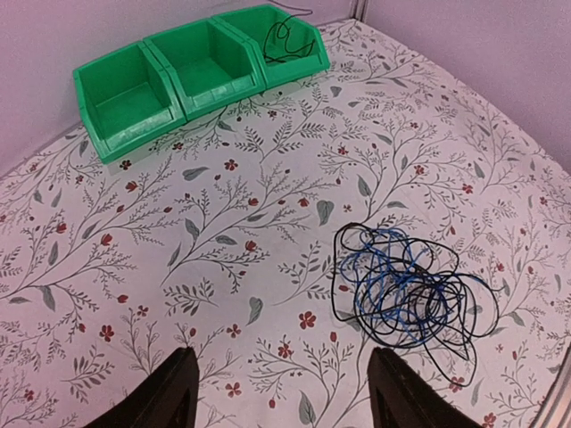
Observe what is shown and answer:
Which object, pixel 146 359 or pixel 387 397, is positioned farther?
pixel 146 359

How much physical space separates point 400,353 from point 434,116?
0.367 metres

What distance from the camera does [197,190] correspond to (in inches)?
13.42

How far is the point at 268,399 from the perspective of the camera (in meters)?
0.230

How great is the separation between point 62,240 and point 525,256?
582 mm

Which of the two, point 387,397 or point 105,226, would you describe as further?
point 105,226

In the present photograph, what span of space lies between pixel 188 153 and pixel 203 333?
22.2 centimetres

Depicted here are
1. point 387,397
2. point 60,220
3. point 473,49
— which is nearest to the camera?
point 387,397

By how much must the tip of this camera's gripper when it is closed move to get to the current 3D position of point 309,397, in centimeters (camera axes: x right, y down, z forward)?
(2.3, 11.2, 13.8)

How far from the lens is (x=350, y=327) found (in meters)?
0.266

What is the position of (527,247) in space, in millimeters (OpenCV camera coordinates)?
(329, 51, 316)

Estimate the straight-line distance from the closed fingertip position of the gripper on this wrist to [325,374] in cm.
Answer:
18.1

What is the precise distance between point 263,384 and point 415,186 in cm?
28.5

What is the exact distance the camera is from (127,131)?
33.3 cm

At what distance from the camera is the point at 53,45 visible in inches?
12.16

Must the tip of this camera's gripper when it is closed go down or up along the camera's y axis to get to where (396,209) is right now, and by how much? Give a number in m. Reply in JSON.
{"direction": "up", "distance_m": 0.052}

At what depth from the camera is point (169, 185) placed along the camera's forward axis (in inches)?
13.53

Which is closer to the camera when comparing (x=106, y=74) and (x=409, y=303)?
(x=409, y=303)

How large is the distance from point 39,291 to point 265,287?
0.262m

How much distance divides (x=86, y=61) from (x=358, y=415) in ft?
1.875

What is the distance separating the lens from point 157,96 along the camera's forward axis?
1.357 feet

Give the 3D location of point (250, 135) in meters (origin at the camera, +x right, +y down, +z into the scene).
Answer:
(-0.043, -0.098, 0.390)

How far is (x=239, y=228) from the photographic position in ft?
1.041

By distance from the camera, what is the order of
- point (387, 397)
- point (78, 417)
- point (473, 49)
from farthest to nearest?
point (473, 49)
point (78, 417)
point (387, 397)

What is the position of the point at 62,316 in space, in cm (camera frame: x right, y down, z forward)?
(-23.3, 11.3, 25.1)

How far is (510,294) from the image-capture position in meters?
0.282

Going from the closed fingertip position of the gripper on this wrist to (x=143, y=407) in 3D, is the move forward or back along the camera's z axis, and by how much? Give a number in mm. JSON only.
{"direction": "back", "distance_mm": 36}
